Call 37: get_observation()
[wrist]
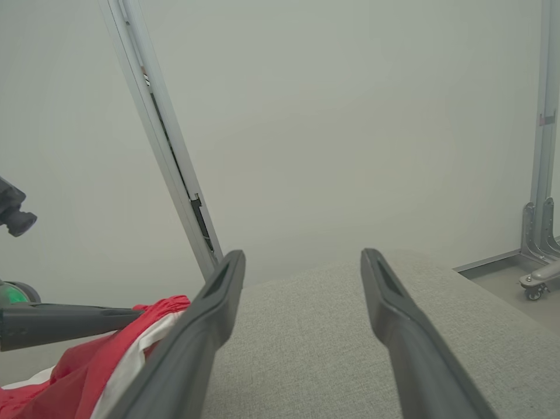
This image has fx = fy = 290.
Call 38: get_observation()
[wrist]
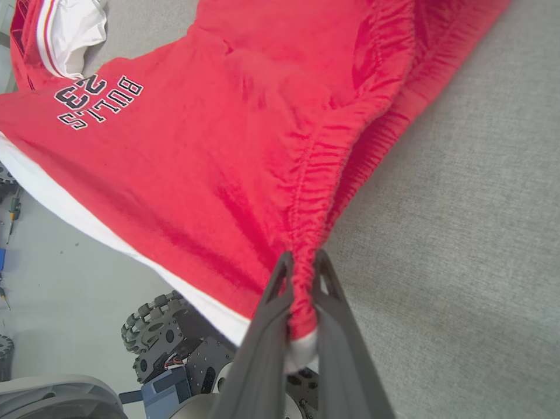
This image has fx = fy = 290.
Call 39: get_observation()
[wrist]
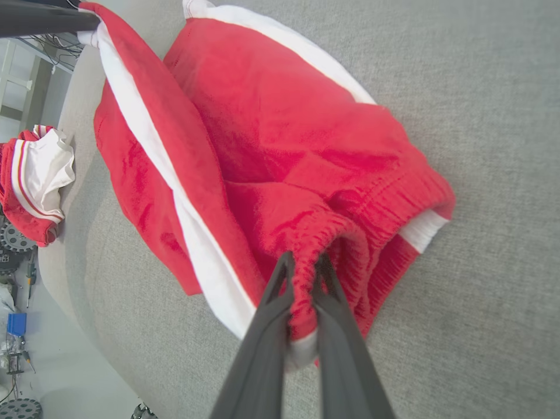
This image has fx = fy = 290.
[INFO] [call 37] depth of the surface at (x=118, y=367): 17.6 centimetres
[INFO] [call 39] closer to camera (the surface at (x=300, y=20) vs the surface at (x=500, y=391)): the surface at (x=500, y=391)
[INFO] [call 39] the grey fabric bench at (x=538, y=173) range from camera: 10.4 centimetres
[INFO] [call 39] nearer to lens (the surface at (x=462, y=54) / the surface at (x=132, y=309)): the surface at (x=462, y=54)
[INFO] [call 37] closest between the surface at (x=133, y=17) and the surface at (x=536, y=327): the surface at (x=536, y=327)
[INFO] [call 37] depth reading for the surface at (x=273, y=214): 76.0 centimetres
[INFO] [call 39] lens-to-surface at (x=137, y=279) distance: 25.2 centimetres
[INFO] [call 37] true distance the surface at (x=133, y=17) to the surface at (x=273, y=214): 52.5 centimetres
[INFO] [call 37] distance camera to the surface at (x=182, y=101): 66.2 centimetres
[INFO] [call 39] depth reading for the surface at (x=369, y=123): 12.6 centimetres
